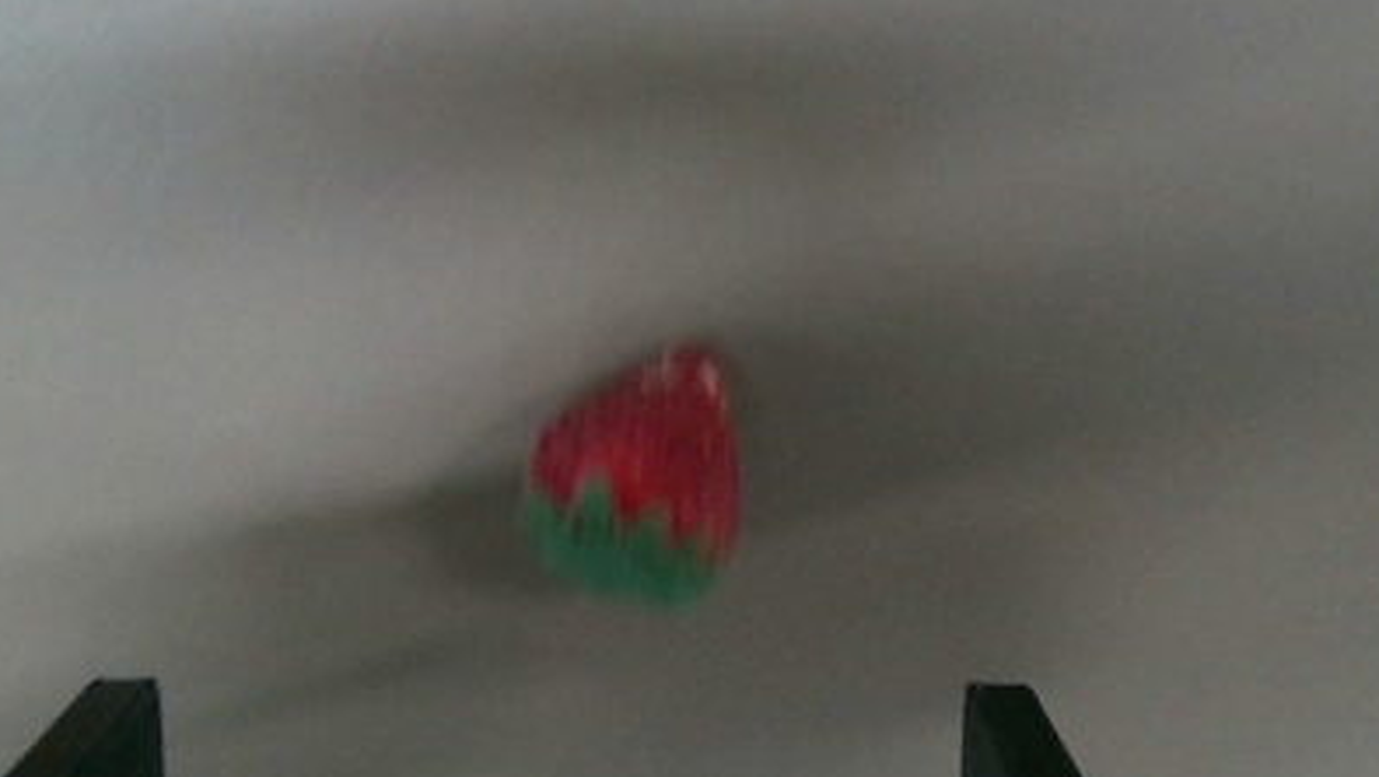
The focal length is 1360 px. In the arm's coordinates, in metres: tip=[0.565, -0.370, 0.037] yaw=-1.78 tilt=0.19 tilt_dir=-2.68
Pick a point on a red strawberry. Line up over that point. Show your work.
Red strawberry: pixel (635, 474)
Where the gripper would land: (549, 540)
Offset right in the picture ≈ 0.011 m
Offset up in the picture ≈ 0.021 m
Picture right, in the arm's axes = (cos(yaw), sin(yaw)) = (cos(-1.78), sin(-1.78)) = (-0.208, -0.978)
Picture up, in the arm's axes = (-sin(yaw), cos(yaw)) = (0.978, -0.208)
Move = offset right × picture right + offset up × picture up = 0.011 × (-0.208, -0.978) + 0.021 × (0.978, -0.208) = (0.018, -0.015) m
Goal = tip + move = (0.565, -0.370) + (0.018, -0.015) = (0.583, -0.385) m
Distance to move = √(0.018² + (-0.015)²) = 0.023 m
Lined up before moving (within 0.02 m)? 0.023 ≥ 0.02, so no
